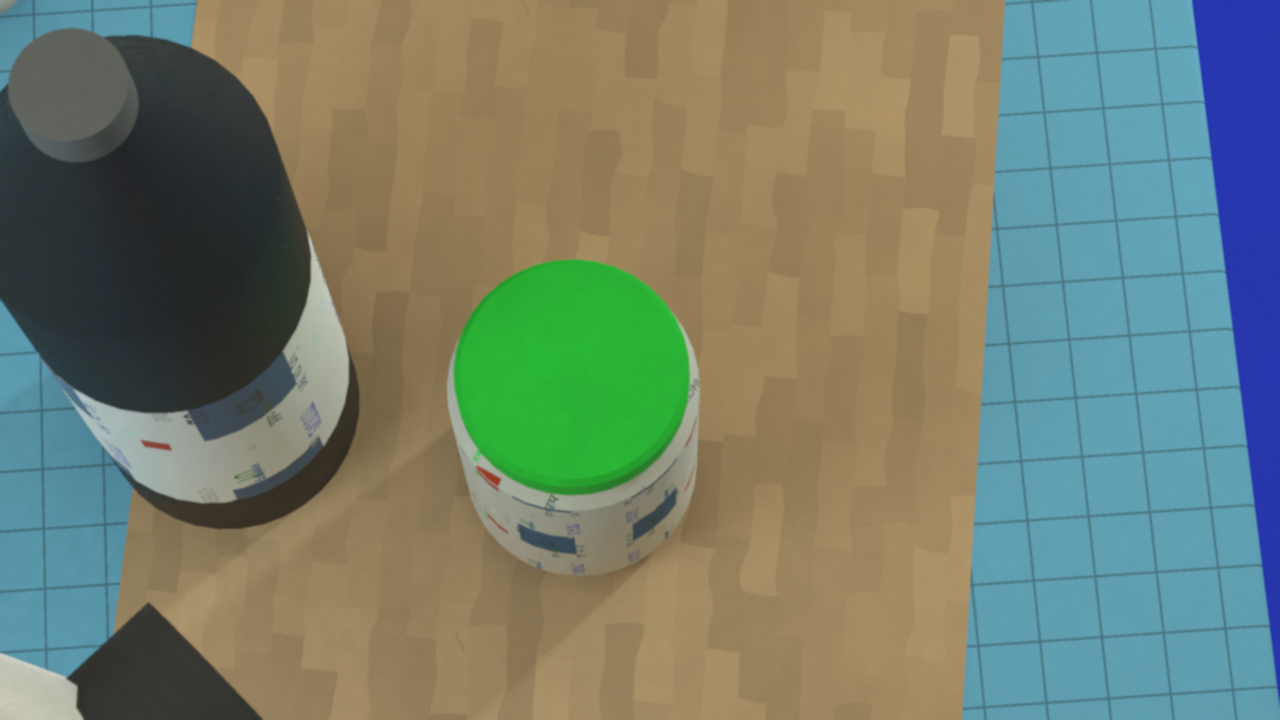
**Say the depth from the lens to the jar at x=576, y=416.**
96.4 centimeters

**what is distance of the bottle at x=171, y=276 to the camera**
84.7 centimeters

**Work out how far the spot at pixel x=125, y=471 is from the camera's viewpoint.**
104.6 centimeters

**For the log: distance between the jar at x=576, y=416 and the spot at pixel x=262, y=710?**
17.8 centimeters

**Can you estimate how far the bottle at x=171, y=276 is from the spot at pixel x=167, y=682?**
24.1 centimeters

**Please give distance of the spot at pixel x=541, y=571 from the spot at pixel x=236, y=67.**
21.2 centimeters

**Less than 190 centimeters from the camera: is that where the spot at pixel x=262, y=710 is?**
Yep

